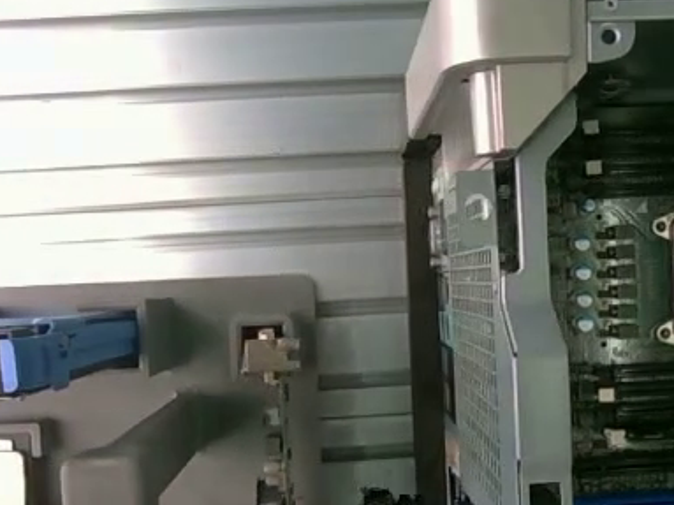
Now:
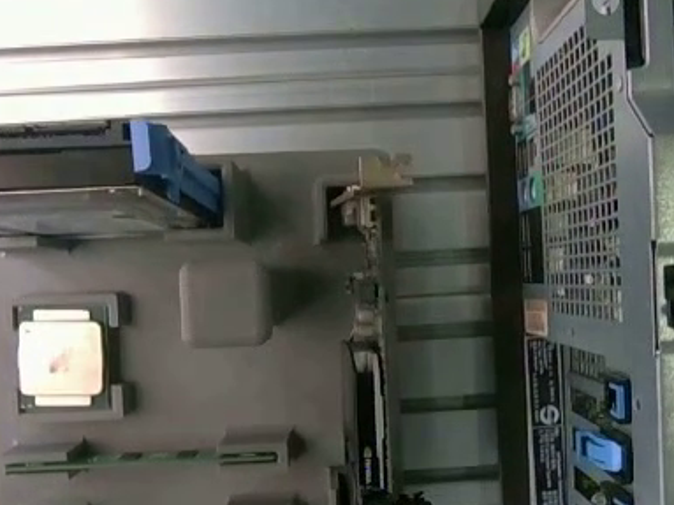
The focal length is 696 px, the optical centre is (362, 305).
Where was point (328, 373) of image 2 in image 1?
[252, 497]
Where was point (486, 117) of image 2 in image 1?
[407, 244]
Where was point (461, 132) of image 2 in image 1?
[386, 252]
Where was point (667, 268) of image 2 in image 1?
[533, 486]
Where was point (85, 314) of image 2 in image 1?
[7, 444]
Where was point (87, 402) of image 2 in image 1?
out of view
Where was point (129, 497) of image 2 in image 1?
out of view
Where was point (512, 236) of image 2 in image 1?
[433, 364]
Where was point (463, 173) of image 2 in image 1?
[386, 296]
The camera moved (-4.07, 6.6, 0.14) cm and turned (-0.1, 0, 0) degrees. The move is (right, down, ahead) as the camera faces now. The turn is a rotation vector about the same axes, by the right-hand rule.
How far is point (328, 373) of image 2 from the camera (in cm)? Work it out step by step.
Same point in image 1: (252, 497)
Lens distortion: small
With the camera's turn undone = (252, 497) rotated by (0.1, 0, 0) degrees = (252, 496)
Shift in y = 496 - 373 = 123 px
Pixels from centre = 496 - 305 = 191 px
Depth = (focal length · move down - pixels from centre · move ahead) / shift = (696 · 6.6 - 191 · 0.14) / 123 = (4593.6 - 26.74) / 123 = 4566.86 / 123 = 37.1 cm
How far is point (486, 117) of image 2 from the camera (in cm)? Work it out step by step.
Same point in image 1: (407, 244)
Lens distortion: small
With the camera's turn undone = (407, 244) rotated by (0.1, 0, 0) degrees = (407, 243)
Shift in y = 243 - 117 = 126 px
Pixels from centre = 243 - 305 = -62 px
Depth = (focal length · move down - pixels from centre · move ahead) / shift = (696 · 6.6 - (-62) · 0.14) / 126 = (4593.6 - (-8.68)) / 126 = 4602.28 / 126 = 36.5 cm
